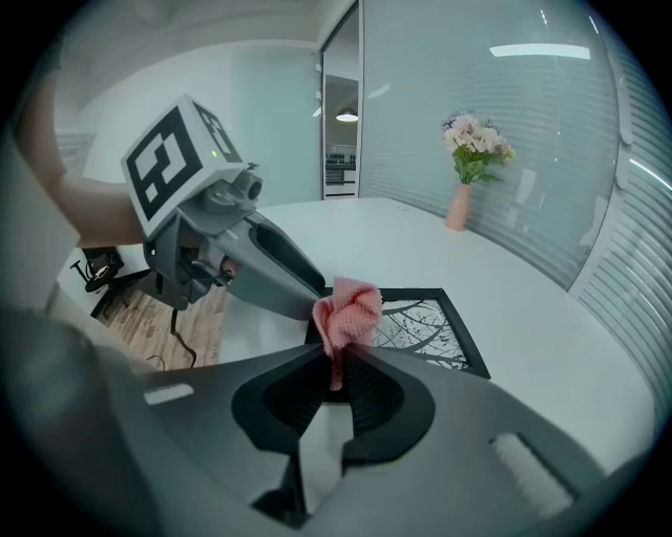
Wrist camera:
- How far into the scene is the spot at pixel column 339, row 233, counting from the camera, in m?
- 0.334 metres
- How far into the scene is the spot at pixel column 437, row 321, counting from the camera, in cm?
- 13.9 centimetres
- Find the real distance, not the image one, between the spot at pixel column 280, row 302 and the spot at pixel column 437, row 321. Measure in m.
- 0.147 metres
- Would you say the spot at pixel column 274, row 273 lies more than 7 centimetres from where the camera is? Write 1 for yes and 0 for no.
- 1
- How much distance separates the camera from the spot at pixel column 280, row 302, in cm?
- 11.0 centimetres
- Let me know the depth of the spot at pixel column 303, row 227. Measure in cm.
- 36.8 centimetres
